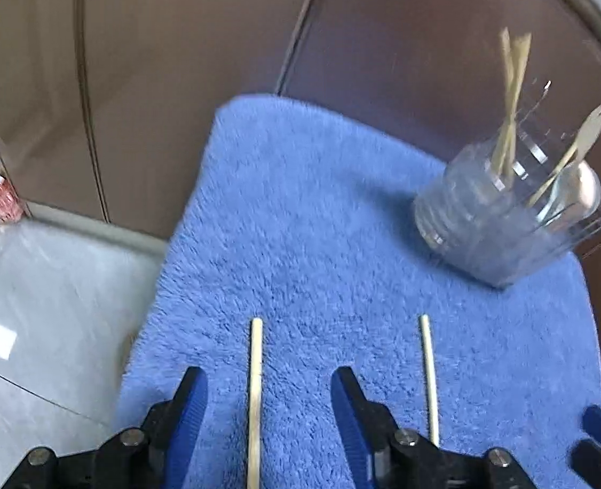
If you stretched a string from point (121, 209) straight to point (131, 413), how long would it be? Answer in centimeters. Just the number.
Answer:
48.8
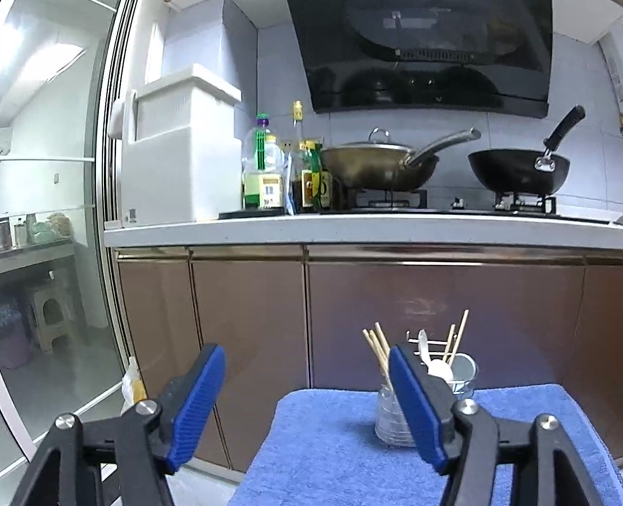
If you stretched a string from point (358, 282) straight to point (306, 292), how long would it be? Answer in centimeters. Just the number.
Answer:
9.9
